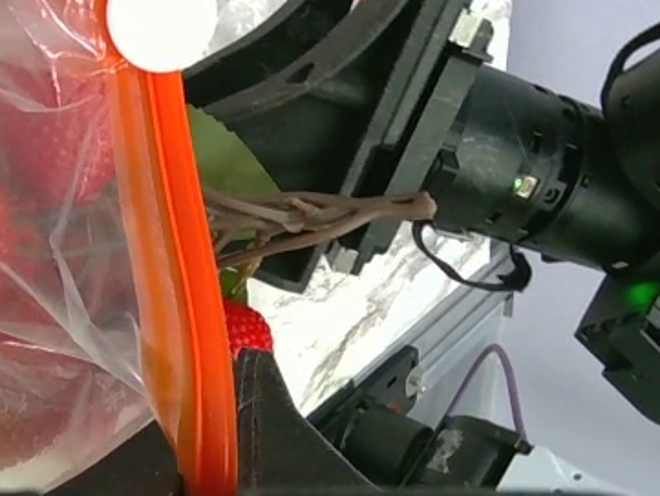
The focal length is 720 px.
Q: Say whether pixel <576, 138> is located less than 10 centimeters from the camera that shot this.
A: No
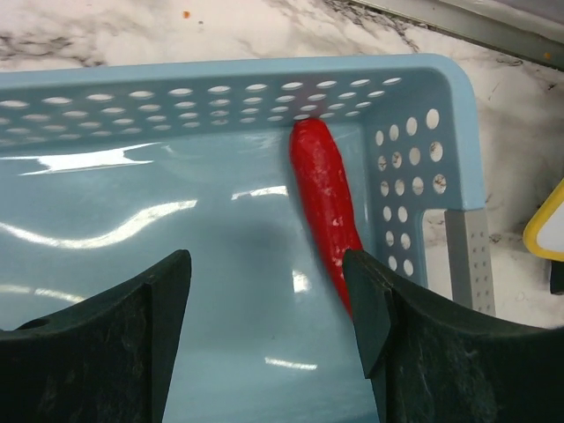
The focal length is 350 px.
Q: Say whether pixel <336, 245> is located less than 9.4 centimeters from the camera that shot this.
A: No
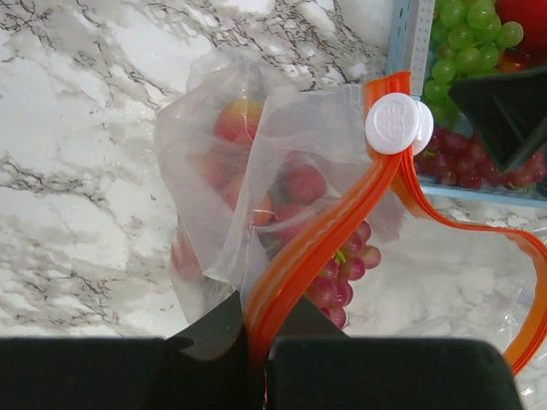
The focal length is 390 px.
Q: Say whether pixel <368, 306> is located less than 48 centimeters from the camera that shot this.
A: Yes
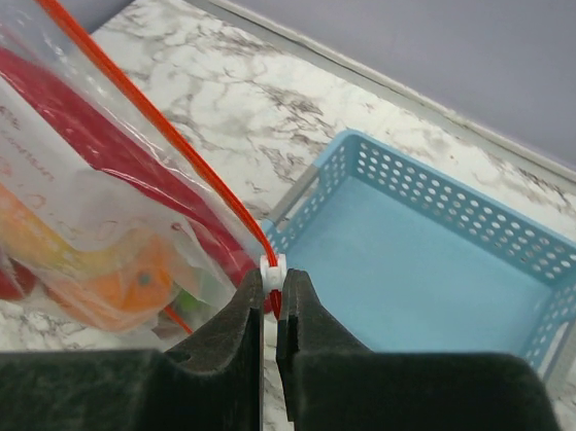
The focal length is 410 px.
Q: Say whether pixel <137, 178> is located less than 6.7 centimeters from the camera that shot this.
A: No
